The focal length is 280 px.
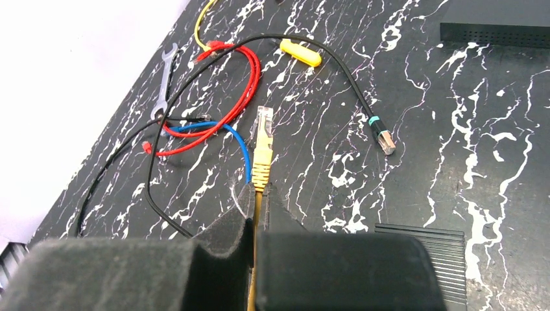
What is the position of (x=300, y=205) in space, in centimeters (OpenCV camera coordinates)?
(2.8, 5.2, 31.4)

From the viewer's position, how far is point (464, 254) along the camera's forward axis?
0.718 ft

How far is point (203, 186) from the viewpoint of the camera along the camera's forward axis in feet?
1.31

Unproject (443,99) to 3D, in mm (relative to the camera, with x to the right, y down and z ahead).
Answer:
(175, -61, 290)

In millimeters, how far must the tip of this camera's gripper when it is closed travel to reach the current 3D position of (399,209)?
171

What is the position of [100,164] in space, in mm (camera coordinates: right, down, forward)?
(-357, 13, 569)

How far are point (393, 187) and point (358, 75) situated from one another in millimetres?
158

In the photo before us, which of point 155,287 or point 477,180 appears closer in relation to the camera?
point 155,287

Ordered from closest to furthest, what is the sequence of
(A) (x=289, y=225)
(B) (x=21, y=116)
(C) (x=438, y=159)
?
(A) (x=289, y=225) → (C) (x=438, y=159) → (B) (x=21, y=116)

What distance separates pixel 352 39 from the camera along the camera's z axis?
0.39 meters

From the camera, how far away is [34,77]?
0.56 metres

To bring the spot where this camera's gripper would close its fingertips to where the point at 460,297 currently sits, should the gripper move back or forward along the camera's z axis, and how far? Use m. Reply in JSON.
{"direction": "forward", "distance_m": 0.061}

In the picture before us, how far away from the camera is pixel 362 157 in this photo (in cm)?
30.5

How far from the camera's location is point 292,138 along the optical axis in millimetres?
362

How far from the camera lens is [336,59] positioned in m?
0.36

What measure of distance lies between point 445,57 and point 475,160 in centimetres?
12.9

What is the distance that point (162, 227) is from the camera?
0.40 meters

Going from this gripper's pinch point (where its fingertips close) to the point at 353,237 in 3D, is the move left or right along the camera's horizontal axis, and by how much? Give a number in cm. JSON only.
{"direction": "right", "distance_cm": 1.7}

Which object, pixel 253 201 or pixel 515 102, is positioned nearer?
pixel 253 201

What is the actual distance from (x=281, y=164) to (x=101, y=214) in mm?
352

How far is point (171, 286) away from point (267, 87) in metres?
0.42

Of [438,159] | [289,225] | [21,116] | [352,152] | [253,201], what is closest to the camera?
[289,225]

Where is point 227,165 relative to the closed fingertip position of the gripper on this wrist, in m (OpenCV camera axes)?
(-0.059, -0.008, 0.245)

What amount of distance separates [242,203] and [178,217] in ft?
1.03

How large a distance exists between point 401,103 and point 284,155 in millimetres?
147

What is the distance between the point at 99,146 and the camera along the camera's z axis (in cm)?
60.5

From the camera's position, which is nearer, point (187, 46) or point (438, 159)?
point (438, 159)
